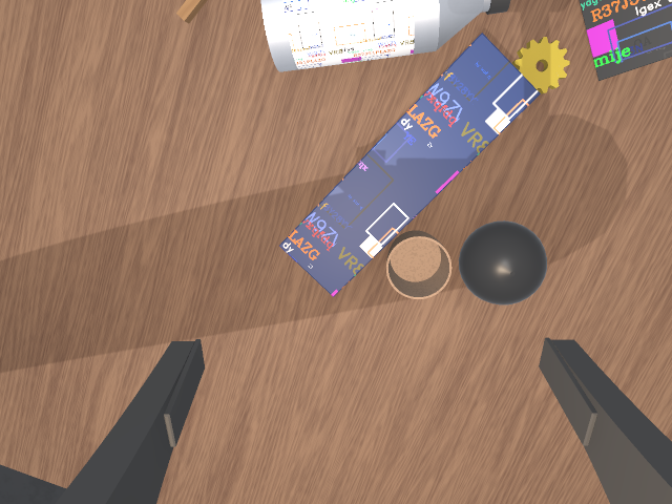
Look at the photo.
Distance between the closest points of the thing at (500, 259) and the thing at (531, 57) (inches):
4
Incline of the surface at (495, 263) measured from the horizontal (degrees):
25
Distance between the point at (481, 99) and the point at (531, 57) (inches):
3
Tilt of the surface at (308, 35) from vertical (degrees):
58
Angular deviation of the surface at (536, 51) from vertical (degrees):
89
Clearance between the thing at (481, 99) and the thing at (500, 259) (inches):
2
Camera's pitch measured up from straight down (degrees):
13
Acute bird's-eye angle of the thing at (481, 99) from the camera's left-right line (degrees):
46
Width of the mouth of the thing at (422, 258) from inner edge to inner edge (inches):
2
